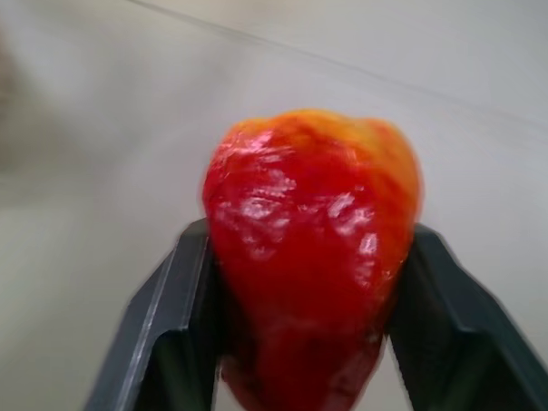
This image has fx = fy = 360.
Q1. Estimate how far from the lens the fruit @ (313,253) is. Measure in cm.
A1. 6.2 centimeters or so.

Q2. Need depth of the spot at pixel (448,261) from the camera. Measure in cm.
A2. I'd say 6.7 centimeters.

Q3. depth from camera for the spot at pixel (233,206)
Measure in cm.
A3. Roughly 6.7 centimeters from the viewpoint.

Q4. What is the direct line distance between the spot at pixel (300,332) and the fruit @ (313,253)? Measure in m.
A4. Somewhere around 0.015 meters.

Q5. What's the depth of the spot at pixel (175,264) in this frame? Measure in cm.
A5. About 6.6 centimeters.

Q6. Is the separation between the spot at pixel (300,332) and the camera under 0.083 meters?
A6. Yes.

